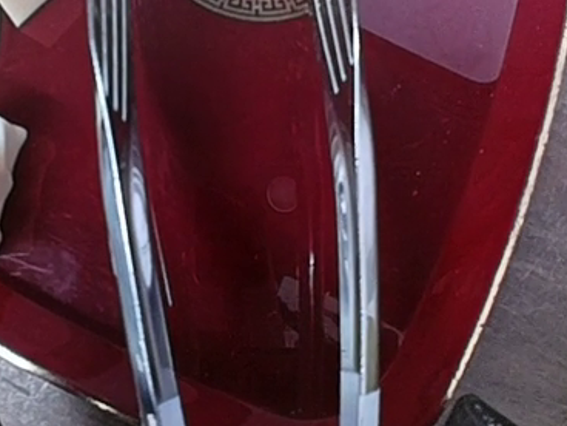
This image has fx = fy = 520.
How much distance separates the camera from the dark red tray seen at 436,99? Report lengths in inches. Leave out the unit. 5
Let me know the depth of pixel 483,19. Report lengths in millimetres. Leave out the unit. 129
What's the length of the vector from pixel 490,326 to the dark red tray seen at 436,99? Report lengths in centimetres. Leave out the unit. 6
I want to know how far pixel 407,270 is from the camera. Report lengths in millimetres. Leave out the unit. 125
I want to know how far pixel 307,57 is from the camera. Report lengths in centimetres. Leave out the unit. 12
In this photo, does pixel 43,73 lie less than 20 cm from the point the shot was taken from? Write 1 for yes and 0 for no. 1
